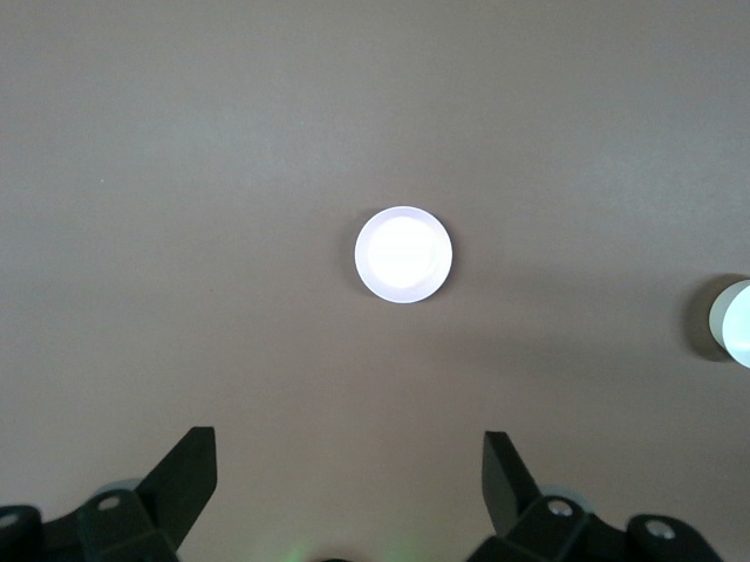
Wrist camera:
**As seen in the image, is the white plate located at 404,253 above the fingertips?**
yes

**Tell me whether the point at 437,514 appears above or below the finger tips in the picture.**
below

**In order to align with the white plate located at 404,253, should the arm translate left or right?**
right

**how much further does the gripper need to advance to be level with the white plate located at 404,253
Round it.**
0.44 metres

